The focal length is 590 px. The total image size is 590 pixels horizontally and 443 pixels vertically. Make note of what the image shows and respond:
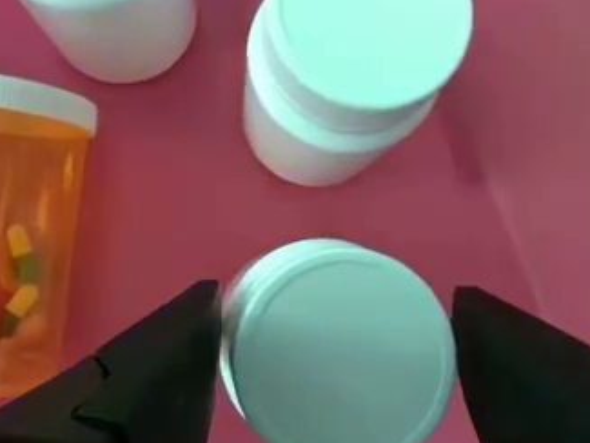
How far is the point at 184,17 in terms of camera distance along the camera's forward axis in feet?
0.48

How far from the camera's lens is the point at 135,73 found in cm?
15.5

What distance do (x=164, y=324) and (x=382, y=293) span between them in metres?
0.03

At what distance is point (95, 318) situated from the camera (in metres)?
0.16

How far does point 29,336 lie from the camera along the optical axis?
0.13 metres

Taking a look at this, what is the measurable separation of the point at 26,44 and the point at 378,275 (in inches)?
4.94

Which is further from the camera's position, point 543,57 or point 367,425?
point 543,57

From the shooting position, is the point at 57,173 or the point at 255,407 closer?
the point at 255,407

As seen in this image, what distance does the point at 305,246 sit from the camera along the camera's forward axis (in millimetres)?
104

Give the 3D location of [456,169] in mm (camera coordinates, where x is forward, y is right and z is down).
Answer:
(172, 47, -15)

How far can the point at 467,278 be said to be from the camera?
16.9 cm

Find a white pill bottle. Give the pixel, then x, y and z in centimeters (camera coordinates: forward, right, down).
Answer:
(340, 358), at (9.2, 0.7, 2.1)

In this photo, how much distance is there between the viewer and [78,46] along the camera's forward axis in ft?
0.45

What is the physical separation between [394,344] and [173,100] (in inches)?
4.04

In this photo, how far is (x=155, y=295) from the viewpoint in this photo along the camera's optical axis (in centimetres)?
16.0

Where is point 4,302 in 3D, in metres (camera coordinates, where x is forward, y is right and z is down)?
(0.128, -0.064, 0.018)

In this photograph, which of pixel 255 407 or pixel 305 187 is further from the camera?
pixel 305 187

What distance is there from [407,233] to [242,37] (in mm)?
74
